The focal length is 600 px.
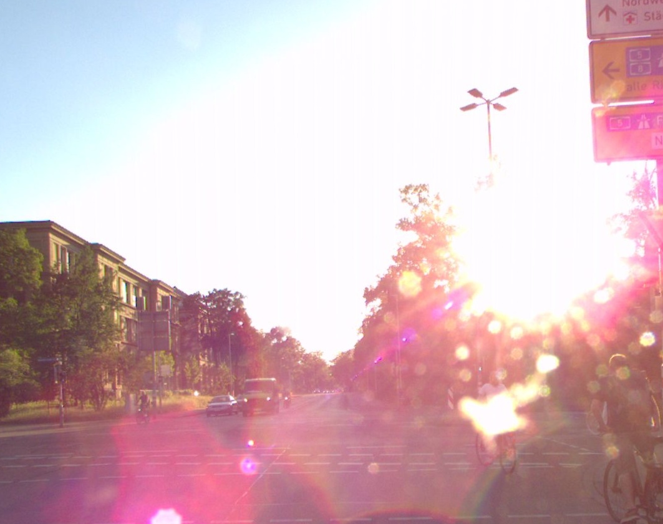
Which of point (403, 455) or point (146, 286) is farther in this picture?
point (146, 286)

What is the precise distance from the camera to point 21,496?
8.87 m

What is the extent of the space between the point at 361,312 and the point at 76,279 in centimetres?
2427

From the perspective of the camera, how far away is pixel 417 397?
45192 millimetres

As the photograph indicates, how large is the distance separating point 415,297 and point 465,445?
32196mm

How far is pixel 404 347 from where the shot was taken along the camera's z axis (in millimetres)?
48718

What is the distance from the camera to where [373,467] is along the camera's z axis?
10950 millimetres

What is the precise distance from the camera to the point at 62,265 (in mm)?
46488

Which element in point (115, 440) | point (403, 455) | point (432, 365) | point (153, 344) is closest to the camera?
point (403, 455)

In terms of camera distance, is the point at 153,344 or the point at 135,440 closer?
the point at 135,440

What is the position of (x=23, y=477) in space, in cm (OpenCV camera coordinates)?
(-607, 415, 1143)

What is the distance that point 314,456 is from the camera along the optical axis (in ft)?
43.2

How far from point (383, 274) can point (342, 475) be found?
43.2 meters

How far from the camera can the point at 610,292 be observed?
1815 inches

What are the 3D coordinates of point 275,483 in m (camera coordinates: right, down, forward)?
(-0.93, 3.51, 9.36)

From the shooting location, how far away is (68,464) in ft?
43.4

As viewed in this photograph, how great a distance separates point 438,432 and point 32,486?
40.1 feet

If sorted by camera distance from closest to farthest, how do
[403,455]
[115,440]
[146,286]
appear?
[403,455] < [115,440] < [146,286]

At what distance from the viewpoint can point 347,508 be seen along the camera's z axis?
7.26 metres

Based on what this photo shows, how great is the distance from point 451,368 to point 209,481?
35322mm

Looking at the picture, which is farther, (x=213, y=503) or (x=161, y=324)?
(x=161, y=324)

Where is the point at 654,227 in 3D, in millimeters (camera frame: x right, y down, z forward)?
(4744, -474, 9060)

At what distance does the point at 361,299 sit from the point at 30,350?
88.3ft
